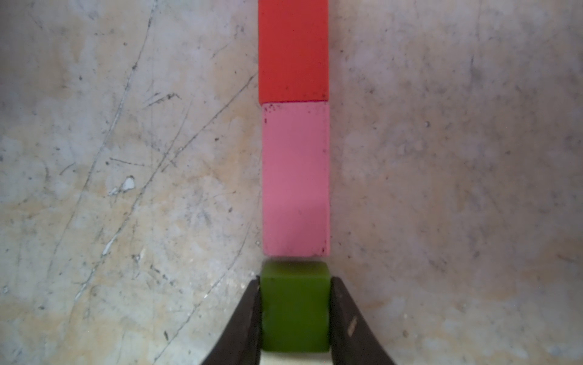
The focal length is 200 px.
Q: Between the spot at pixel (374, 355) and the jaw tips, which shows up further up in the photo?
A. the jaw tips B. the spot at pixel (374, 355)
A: A
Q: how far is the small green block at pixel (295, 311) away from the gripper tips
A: 0.3 inches.
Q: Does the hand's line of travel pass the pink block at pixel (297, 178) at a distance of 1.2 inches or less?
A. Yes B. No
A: B
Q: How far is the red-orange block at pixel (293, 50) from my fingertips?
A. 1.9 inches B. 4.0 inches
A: B
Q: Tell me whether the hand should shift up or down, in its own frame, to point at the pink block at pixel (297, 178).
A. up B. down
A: A
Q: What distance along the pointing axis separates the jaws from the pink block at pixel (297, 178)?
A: 0.6 inches.
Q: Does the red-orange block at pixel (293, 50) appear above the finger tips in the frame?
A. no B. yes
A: B
